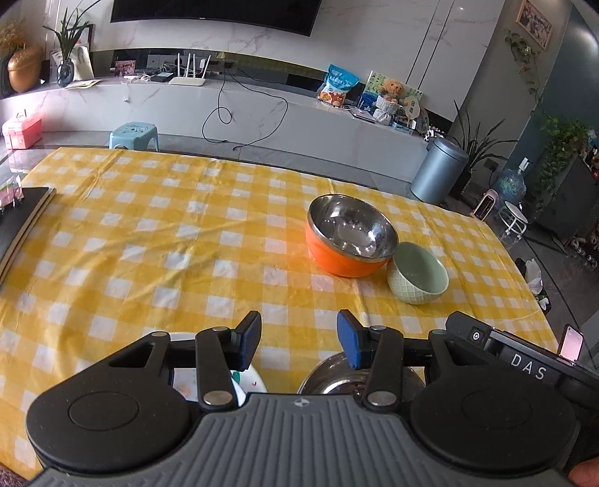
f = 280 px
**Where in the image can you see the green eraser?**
not found

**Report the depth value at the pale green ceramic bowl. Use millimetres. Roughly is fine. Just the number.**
396

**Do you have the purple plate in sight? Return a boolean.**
false

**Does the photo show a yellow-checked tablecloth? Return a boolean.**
true

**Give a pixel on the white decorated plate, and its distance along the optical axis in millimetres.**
column 245, row 378, 229 millimetres

